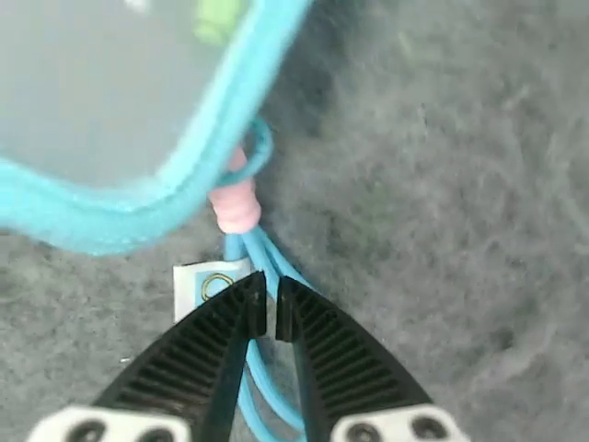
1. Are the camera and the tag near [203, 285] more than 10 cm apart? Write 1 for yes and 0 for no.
1
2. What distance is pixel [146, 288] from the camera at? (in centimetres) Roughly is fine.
16 cm.
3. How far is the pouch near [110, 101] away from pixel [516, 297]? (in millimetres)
168 mm.
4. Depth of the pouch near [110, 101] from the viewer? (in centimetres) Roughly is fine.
14 cm.
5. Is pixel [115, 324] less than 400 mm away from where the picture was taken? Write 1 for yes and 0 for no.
1
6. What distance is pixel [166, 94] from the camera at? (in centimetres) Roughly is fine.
14 cm.
